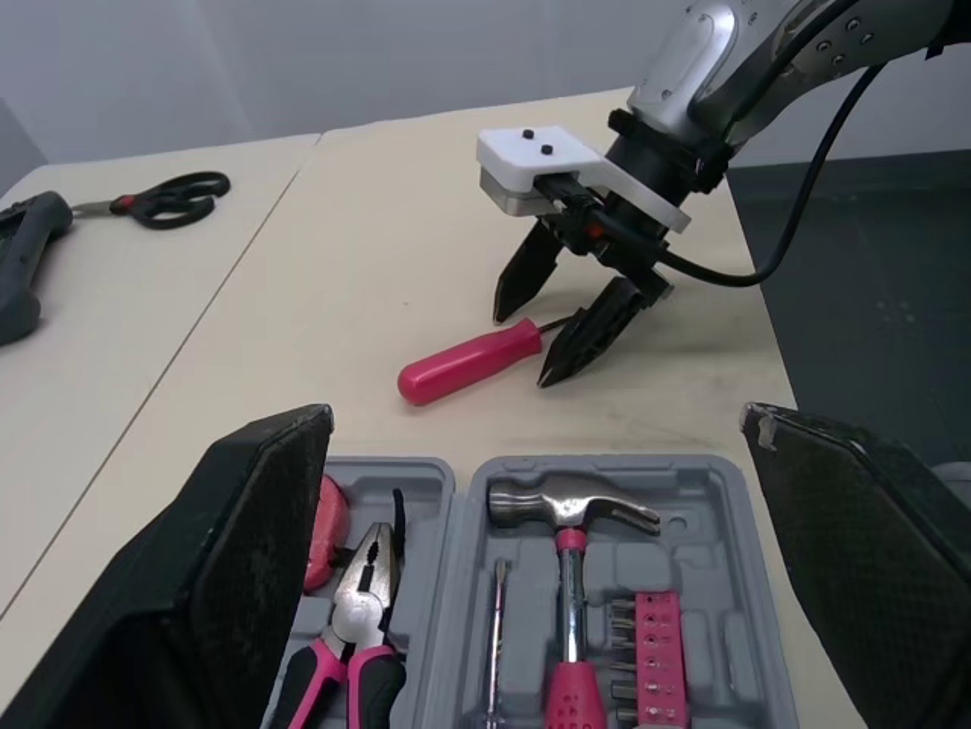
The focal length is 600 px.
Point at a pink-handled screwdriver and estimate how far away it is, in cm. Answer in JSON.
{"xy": [480, 357], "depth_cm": 34.0}
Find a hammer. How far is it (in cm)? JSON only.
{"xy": [565, 500], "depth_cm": 26.0}
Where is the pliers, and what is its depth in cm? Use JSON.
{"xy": [352, 653], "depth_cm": 23.8}
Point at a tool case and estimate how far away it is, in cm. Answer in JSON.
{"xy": [706, 553], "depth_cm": 24.4}
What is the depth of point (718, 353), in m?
0.328
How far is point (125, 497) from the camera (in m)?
0.342
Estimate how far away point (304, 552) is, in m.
0.086
